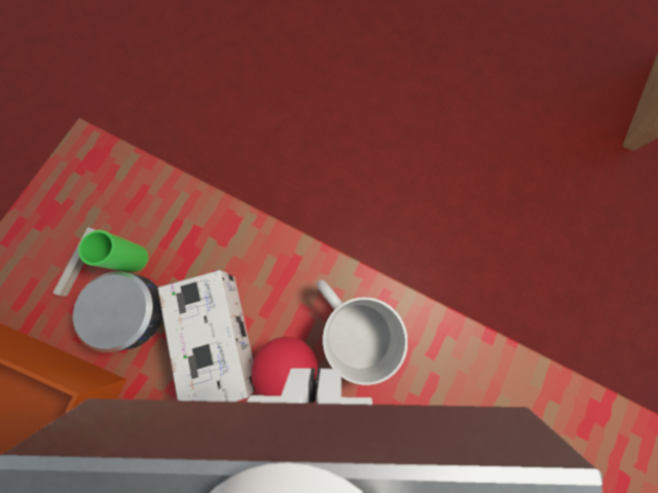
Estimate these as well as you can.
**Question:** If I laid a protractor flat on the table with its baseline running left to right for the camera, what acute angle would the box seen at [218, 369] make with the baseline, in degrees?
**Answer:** about 74°

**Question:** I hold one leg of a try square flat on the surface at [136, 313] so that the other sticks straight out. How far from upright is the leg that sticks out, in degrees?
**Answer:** about 0°

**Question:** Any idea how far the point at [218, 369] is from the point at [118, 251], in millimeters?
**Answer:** about 160 millimetres

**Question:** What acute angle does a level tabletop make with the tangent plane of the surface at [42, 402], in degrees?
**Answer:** about 0°

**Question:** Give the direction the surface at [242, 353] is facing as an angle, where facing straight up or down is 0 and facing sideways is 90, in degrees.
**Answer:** about 89°

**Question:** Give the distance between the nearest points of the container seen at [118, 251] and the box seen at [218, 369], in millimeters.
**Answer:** about 54 millimetres

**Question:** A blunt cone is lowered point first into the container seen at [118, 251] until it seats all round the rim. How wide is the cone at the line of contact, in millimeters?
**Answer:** about 32 millimetres

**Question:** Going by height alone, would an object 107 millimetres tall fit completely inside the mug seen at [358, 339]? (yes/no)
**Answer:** no

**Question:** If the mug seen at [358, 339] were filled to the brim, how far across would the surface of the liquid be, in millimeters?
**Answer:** about 74 millimetres

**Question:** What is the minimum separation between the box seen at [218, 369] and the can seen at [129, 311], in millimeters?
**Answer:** about 19 millimetres

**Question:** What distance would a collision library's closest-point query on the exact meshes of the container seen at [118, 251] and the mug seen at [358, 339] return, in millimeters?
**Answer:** about 206 millimetres

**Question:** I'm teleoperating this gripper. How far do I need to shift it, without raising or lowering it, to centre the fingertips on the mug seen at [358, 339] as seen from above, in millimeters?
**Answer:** about 39 millimetres

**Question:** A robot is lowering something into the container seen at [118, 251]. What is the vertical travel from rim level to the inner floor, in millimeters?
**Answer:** about 59 millimetres

